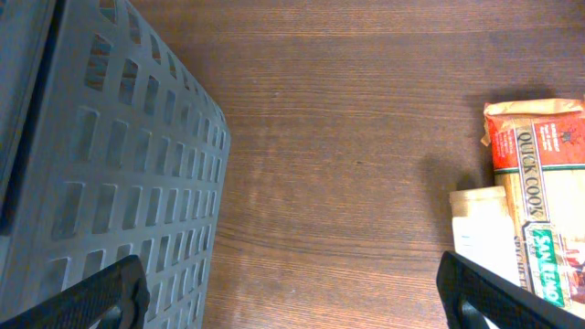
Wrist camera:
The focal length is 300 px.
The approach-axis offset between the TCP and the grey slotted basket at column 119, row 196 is 8 centimetres.
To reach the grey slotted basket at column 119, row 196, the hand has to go left.
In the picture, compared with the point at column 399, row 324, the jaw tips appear higher.
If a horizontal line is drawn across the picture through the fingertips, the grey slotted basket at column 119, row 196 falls above it.
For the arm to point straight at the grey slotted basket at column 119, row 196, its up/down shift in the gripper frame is 2 centimetres down.
